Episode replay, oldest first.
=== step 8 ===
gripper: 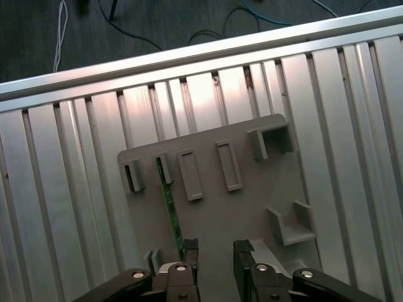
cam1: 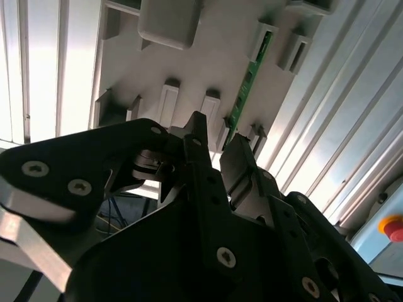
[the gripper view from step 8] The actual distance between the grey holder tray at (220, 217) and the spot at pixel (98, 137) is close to 18.0 centimetres.
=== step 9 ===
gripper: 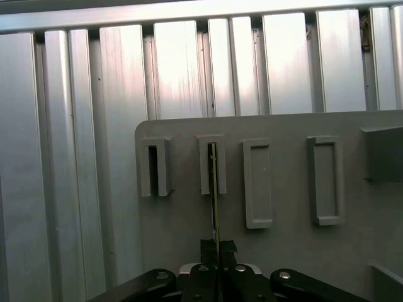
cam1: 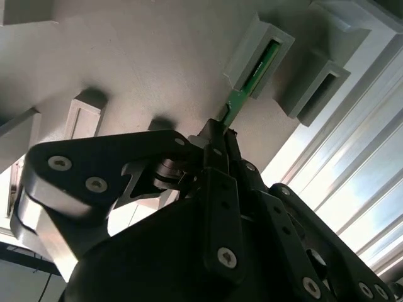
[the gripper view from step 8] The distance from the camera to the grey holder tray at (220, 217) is 29.8 centimetres.
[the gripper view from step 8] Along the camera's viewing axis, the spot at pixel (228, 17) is 114.7 centimetres out.
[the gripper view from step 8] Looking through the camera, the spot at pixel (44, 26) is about 115.5 centimetres away.
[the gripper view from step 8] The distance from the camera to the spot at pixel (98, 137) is 30.9 centimetres.
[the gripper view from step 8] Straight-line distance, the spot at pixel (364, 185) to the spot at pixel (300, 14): 112.9 centimetres.
